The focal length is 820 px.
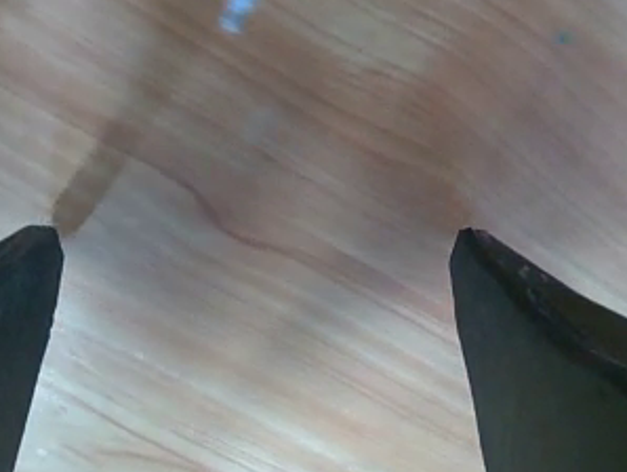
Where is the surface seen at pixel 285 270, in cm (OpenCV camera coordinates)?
(-0.6, 0.6, 16.0)

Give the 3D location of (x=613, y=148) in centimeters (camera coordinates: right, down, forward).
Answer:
(5.3, -1.5, 14.5)

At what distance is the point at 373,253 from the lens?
15.8 centimetres

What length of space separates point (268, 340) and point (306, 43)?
0.066 metres

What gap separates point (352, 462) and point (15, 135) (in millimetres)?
105

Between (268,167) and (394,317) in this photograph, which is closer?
(268,167)

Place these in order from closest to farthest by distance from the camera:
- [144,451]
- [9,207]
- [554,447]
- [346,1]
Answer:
[554,447] → [346,1] → [9,207] → [144,451]

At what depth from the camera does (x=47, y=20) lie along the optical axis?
12.9cm

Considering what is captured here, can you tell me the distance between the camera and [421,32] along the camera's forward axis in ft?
0.431

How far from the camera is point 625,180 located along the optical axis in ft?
0.488

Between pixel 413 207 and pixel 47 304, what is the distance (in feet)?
0.223

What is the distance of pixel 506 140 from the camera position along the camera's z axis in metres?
0.144

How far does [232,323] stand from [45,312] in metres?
0.039

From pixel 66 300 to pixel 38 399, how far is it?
30 mm

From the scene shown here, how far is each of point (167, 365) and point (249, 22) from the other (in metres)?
0.079

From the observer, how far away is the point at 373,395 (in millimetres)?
180

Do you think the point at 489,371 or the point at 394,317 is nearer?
the point at 489,371

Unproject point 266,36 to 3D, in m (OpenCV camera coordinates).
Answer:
(-0.008, -0.033, 0.131)

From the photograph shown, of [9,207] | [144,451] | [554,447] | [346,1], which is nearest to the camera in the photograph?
[554,447]

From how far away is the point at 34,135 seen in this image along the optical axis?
0.142 meters

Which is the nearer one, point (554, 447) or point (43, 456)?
point (554, 447)

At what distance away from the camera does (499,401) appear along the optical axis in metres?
0.123

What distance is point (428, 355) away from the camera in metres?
0.173
